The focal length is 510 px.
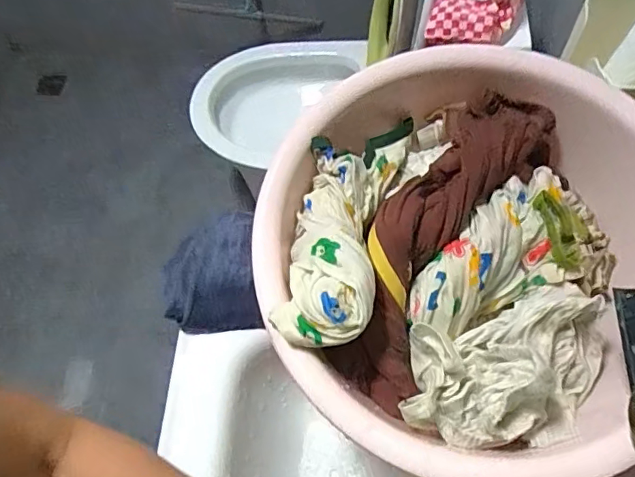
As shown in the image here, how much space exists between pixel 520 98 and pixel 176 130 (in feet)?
4.276

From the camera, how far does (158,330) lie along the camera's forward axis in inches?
55.64

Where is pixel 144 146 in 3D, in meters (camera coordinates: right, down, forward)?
(-0.534, -0.286, 1.611)

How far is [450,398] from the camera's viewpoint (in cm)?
38.2

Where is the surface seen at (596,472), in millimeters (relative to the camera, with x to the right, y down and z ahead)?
(195, 164, 344)

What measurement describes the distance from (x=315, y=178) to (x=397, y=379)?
189 millimetres

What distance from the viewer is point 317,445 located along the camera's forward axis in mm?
604

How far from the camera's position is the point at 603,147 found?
19.17 inches

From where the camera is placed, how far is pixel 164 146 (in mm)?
1613

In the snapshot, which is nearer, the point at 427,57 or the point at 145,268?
the point at 427,57

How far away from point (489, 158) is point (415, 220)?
0.096m

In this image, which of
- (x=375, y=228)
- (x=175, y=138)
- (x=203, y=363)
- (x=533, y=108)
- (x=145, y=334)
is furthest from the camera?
(x=175, y=138)

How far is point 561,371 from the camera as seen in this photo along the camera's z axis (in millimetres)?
418

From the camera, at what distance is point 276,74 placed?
1.257 m

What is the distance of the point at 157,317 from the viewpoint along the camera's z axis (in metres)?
1.417

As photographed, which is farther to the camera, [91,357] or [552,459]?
[91,357]

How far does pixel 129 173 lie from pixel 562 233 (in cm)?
141.4

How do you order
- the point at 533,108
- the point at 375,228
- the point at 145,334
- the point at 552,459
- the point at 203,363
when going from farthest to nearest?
the point at 145,334
the point at 203,363
the point at 533,108
the point at 375,228
the point at 552,459

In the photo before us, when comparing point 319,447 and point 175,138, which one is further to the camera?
point 175,138

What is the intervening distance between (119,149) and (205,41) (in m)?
0.433

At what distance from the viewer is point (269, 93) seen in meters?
1.266

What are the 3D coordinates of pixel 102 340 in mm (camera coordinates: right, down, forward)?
(-585, 277, 1429)

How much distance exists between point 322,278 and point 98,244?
1.316m
